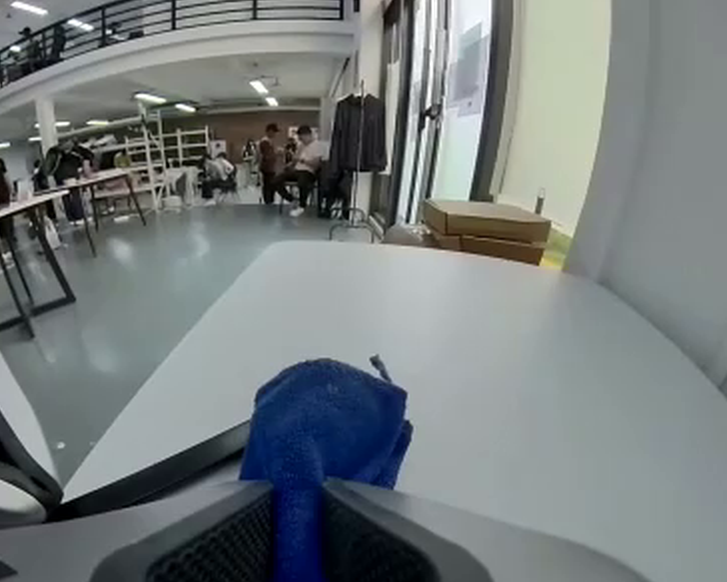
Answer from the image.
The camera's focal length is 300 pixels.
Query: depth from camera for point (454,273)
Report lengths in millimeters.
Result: About 438 mm
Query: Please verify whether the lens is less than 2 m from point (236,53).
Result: Nope
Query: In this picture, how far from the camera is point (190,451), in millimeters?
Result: About 113 mm
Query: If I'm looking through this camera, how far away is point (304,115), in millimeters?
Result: About 4797 mm
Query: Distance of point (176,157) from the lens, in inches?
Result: About 171 in
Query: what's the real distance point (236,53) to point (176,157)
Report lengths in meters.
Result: About 1.97 m
